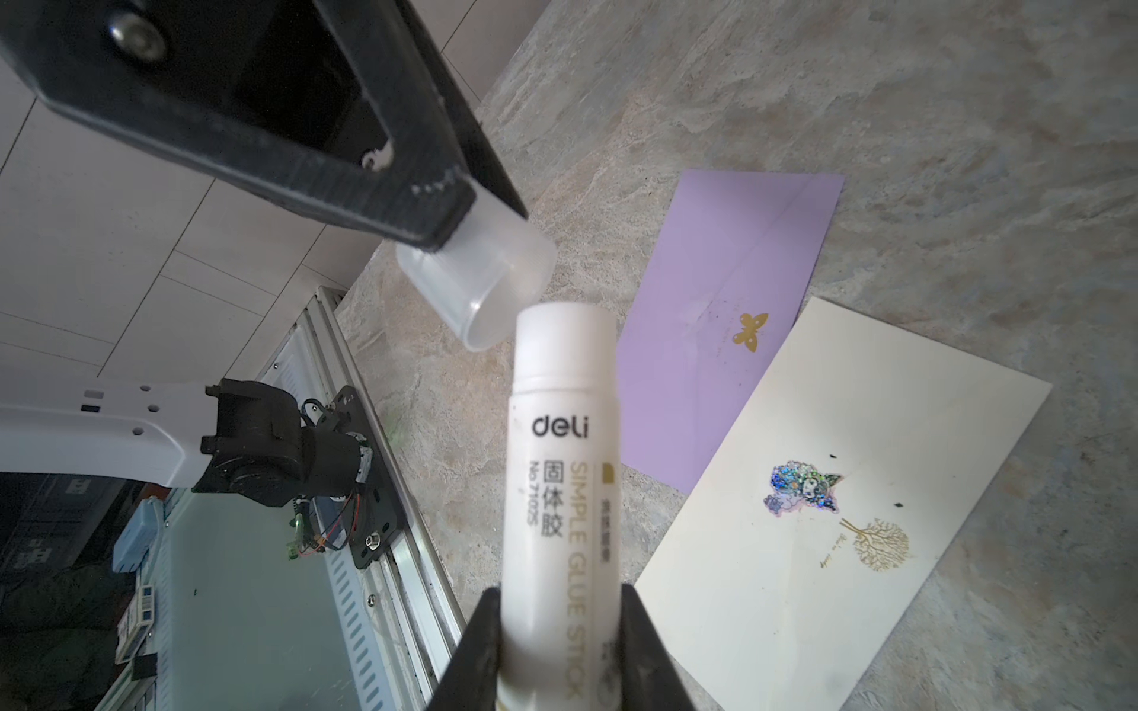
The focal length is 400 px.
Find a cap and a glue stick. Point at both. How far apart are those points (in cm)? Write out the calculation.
Cap: at (492, 277), depth ~ 7.9 cm
Glue stick: at (563, 443), depth ~ 7.6 cm
Gap across the image ~ 3.3 cm
Depth gap = 7.9 - 7.6 = 0.3 cm
Total distance = sqrt(gap across the image**2 + depth gap**2) = sqrt(3.3**2 + 0.3**2) = 3.3 cm
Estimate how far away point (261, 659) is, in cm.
44.7
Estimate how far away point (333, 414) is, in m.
0.47
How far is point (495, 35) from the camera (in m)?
0.54
